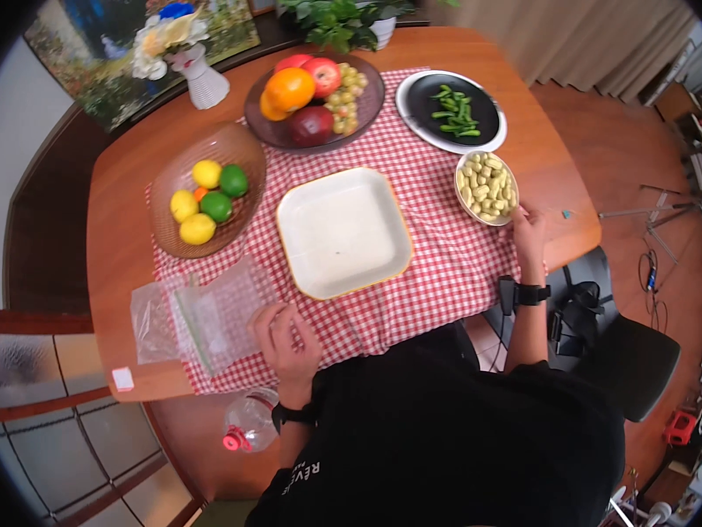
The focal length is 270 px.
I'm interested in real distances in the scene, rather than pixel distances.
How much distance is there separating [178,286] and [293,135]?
1.220 ft

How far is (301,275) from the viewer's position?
44.0cm

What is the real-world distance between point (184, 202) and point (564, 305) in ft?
3.788

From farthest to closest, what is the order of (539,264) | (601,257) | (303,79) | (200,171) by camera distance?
(601,257)
(200,171)
(539,264)
(303,79)

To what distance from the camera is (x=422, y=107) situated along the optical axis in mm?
486

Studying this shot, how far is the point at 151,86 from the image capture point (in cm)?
52.2

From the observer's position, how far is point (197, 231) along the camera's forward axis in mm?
419

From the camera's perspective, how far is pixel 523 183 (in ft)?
1.590

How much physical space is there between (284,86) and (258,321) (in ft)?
1.086

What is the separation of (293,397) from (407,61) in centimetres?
83.8

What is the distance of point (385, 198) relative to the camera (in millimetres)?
453

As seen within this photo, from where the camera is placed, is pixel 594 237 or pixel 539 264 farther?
pixel 594 237

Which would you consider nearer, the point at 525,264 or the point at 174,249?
the point at 525,264

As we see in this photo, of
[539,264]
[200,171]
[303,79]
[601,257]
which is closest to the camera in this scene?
[303,79]

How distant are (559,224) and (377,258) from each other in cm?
42.8

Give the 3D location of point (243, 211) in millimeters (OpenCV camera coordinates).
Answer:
(-209, -100, 486)

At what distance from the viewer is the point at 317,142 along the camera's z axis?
401 millimetres

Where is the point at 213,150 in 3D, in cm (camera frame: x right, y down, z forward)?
(-30.7, -24.8, 50.2)

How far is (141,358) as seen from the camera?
441 millimetres

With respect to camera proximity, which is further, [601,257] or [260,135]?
[601,257]

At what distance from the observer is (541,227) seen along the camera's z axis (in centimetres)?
38.1

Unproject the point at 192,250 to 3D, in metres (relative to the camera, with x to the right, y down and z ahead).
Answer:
(-0.317, -0.025, 0.469)

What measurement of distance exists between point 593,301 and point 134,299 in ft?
4.554
